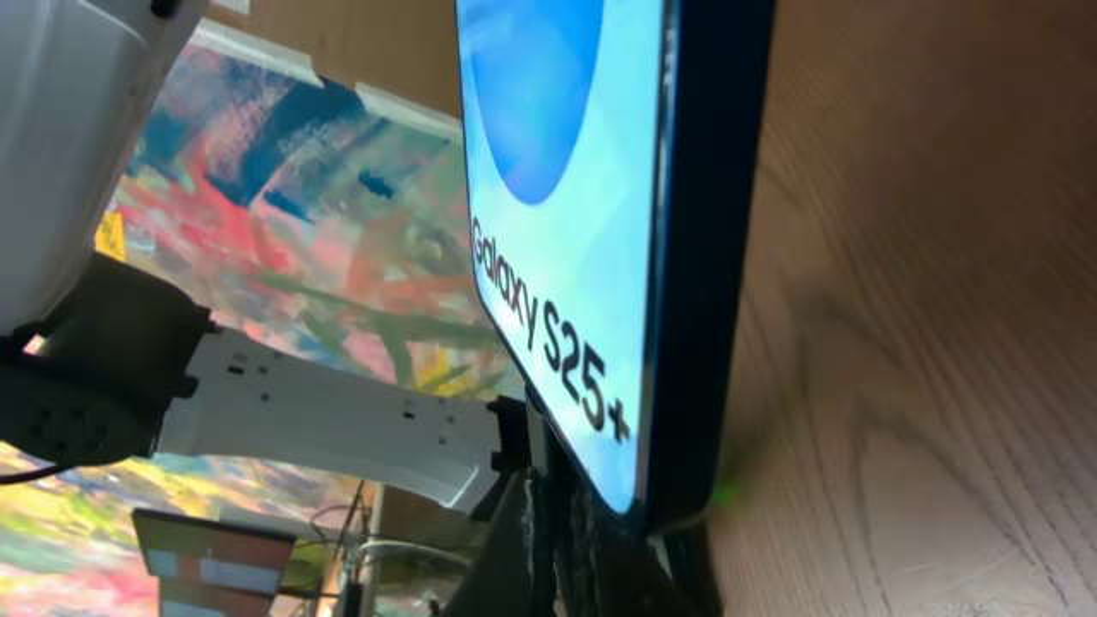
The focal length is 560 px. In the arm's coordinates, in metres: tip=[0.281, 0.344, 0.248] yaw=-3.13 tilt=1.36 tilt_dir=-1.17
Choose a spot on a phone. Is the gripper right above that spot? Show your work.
Phone: at (566, 204)
Where the gripper would land: right of the image
Gap right in the image ≈ 0.050 m (measured in the arm's xy plane; from this camera angle, the point appears left of the landing spot)
Gap up in the image ≈ 0.012 m
Image right, in the arm's axes = (cos(yaw), sin(yaw)) = (cos(-3.13), sin(-3.13)) = (-1.000, -0.012)
Image up, in the arm's axes = (-sin(yaw), cos(yaw)) = (0.012, -1.000)
Move = gap right * image right + gap up * image up = 0.050 * (-1.000, -0.012) + 0.012 * (0.012, -1.000) = (-0.050, -0.013) m
Goal = tip + move = (0.281, 0.344) + (-0.050, -0.013) = (0.231, 0.331) m
Length of the move = sqrt((-0.050)^2 + (-0.013)^2) = 0.052 m
Lined up (within 0.02 m)? 0.052 >= 0.02, so no
